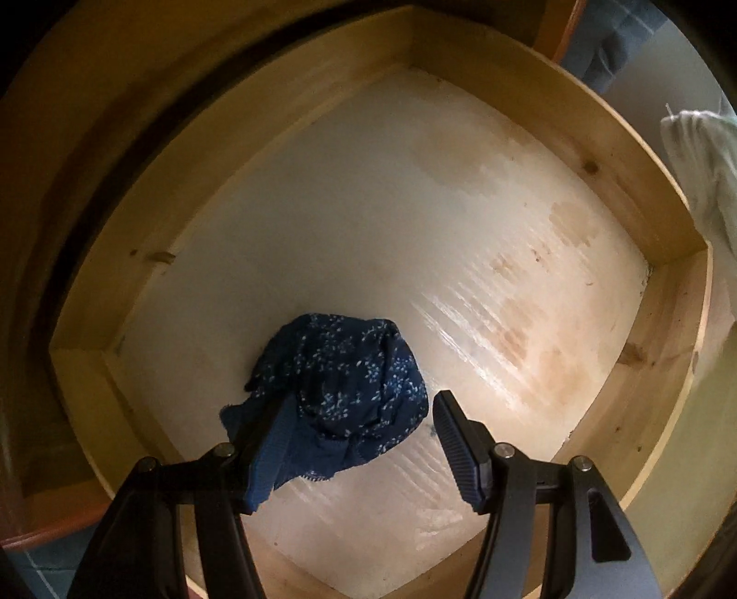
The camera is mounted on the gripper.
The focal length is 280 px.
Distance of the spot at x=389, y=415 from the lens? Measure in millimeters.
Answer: 114
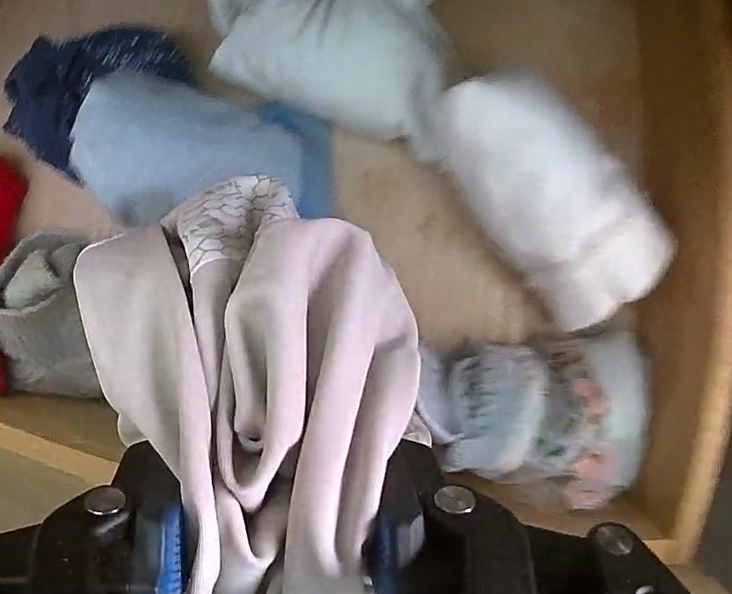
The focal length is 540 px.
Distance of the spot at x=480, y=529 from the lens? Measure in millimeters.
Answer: 76
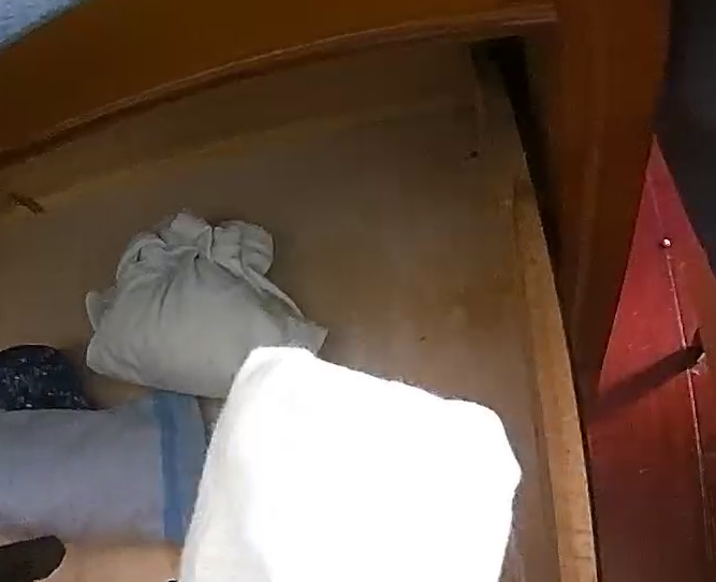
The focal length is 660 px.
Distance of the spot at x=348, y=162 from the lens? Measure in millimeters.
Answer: 321
